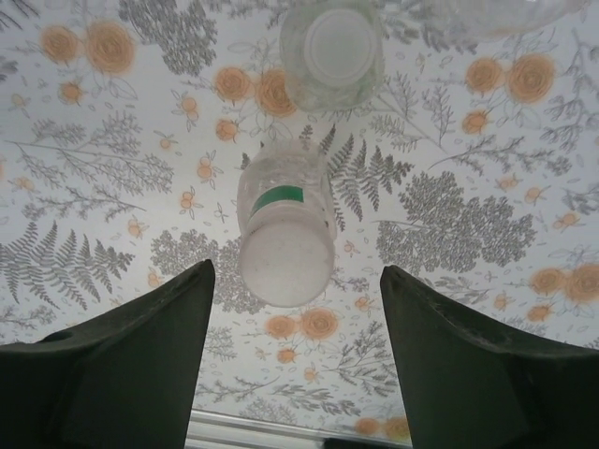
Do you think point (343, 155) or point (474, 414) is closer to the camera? point (474, 414)
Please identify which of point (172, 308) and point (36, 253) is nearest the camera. point (172, 308)
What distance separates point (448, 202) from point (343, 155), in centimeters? ~11.2 cm
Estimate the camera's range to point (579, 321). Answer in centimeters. ~39.3 cm
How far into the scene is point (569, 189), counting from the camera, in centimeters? ~34.5 cm
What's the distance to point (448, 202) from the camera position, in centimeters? ~35.1 cm
